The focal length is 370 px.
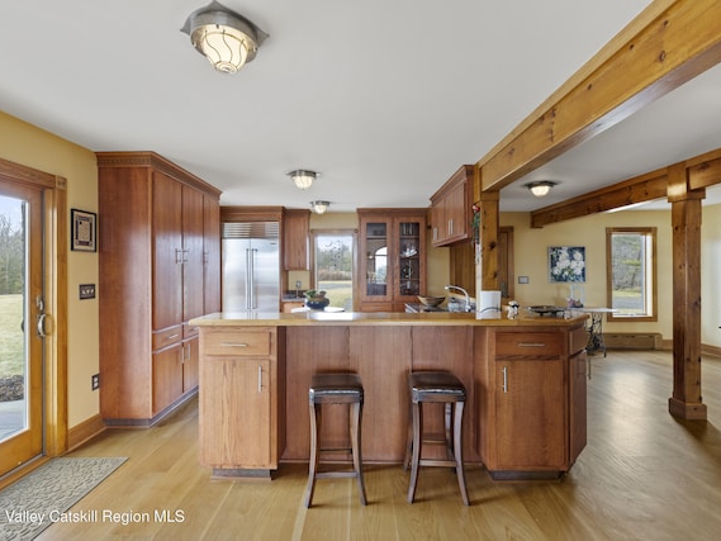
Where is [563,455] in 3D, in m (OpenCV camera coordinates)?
(1.30, 1.19, 2.41)

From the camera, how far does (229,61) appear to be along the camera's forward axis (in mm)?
1551

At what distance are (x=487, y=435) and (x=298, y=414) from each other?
1283 millimetres

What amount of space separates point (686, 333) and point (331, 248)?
185 inches

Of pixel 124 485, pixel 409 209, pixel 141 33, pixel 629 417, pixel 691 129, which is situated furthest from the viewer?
pixel 409 209

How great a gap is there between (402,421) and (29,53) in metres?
2.94

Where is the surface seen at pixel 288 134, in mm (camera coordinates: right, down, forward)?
(-547, -1020, 2775)

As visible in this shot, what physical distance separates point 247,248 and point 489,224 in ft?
12.2

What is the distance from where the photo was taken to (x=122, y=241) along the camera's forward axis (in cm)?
317

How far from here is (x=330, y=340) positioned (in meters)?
2.63

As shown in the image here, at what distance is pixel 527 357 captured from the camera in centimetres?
242

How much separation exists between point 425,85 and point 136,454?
3.22 metres

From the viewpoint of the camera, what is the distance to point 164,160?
10.9ft

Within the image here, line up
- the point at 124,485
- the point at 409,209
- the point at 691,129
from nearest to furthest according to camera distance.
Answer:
the point at 124,485
the point at 691,129
the point at 409,209

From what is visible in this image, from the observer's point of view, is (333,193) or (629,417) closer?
(629,417)

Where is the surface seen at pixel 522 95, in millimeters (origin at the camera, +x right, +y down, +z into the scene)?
(947, -1024, 2193)

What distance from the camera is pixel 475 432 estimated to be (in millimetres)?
2623

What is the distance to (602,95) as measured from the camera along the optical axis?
5.85ft

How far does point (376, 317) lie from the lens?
251 cm

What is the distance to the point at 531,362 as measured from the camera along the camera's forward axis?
2.42 m

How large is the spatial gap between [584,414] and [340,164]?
9.31 ft

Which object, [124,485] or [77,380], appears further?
[77,380]

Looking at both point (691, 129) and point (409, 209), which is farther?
point (409, 209)
